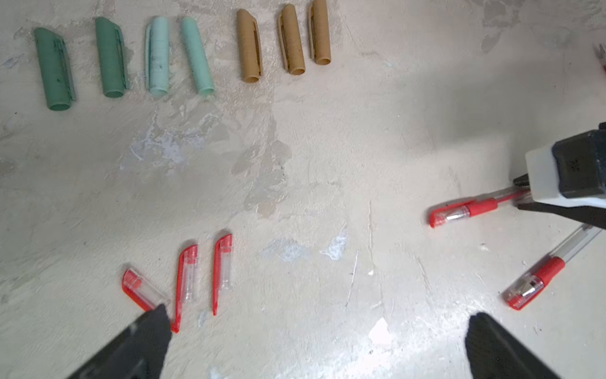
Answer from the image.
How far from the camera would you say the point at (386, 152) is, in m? Looks like 0.271 metres.
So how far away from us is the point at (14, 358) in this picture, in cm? Depth: 21.9 centimetres.
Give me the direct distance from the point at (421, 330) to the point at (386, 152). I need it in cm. 13.8 centimetres or so.
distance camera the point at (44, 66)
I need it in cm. I'd estimate 22.3 centimetres.
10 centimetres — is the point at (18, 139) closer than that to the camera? nope
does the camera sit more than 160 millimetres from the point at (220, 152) yep
